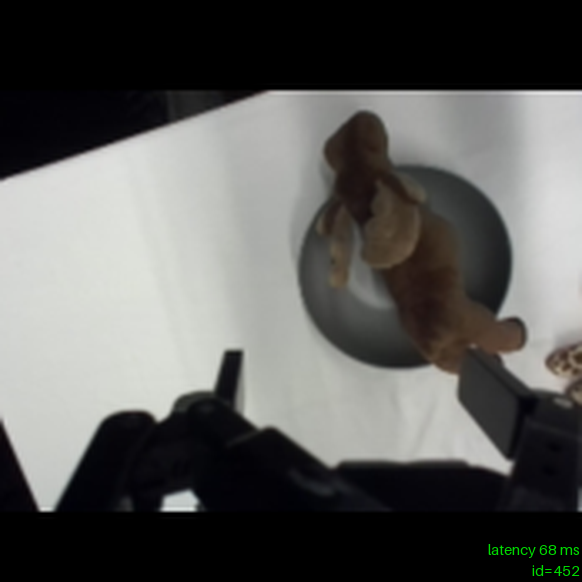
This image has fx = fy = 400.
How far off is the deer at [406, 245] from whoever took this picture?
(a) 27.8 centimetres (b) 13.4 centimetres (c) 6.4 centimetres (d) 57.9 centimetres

a

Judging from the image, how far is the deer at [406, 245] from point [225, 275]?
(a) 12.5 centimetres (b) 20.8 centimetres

b

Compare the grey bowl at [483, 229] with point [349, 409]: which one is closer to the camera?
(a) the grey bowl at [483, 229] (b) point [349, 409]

a

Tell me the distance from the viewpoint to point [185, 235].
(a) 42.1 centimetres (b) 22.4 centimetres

a

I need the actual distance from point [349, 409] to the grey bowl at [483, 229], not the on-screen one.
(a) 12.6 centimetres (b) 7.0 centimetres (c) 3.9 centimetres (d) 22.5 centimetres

d

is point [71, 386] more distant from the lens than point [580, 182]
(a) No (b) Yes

b

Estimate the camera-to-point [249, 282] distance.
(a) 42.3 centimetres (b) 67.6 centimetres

a

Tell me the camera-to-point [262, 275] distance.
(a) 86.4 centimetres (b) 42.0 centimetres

b

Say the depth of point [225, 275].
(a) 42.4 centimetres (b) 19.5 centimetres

a

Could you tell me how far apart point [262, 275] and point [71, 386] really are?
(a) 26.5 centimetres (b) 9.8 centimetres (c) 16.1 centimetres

a

